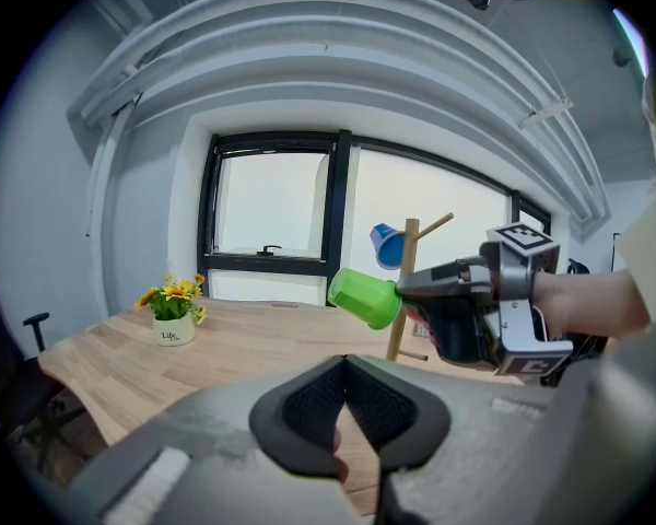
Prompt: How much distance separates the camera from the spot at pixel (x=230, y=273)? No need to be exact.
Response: 42 inches or so.

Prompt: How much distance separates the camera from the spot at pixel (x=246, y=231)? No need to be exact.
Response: 42 inches or so.

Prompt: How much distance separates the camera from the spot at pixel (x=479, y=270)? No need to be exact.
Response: 5 inches or so.

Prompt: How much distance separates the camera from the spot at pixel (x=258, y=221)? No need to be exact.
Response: 42 inches or so.

